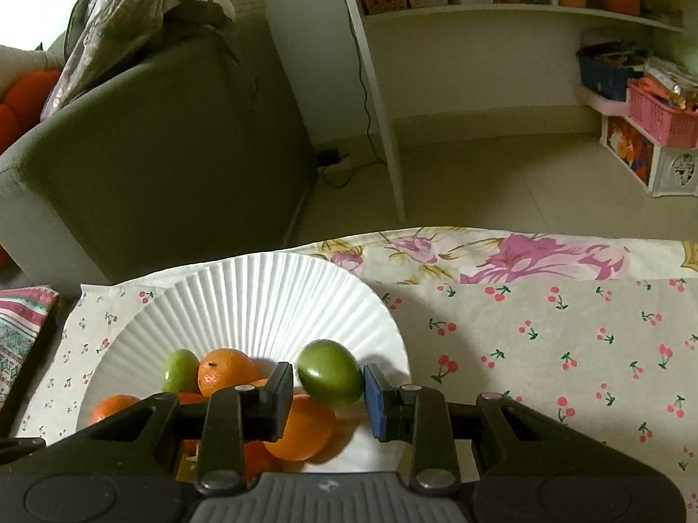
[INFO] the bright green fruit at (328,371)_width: 22 mm
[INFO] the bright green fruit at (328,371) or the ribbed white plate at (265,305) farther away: the ribbed white plate
